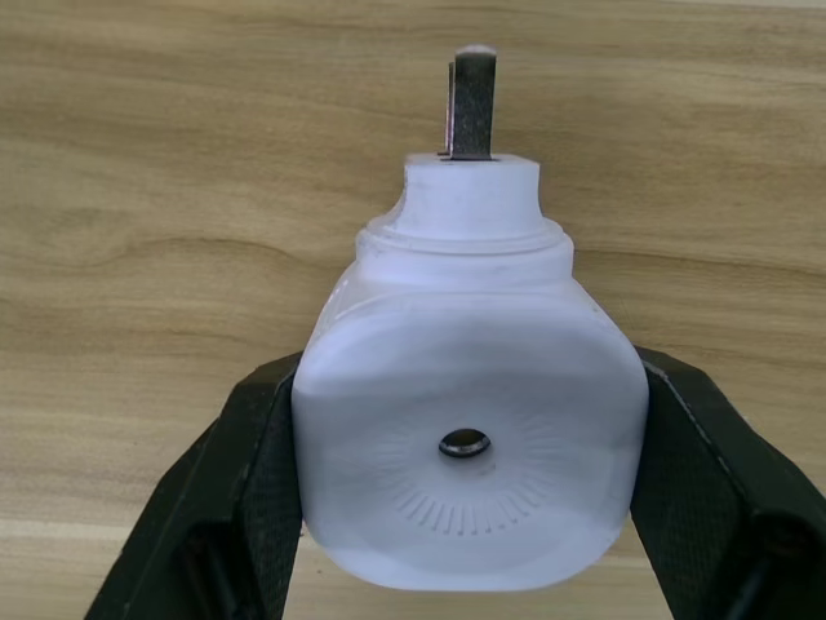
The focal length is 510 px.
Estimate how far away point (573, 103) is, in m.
0.108
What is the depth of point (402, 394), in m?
0.073
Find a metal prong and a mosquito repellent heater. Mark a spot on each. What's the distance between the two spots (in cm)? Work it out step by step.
Metal prong: pixel (474, 103), depth ≈ 7.7 cm
Mosquito repellent heater: pixel (470, 439), depth ≈ 8.2 cm
Offset across the image ≈ 5.3 cm
Depth offset = 8.2 − 7.7 = 0.5 cm
Straight-line distance = √(offset across the image² + depth offset²) = √(5.3² + 0.5²) = 5.3 cm
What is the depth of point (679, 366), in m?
0.080
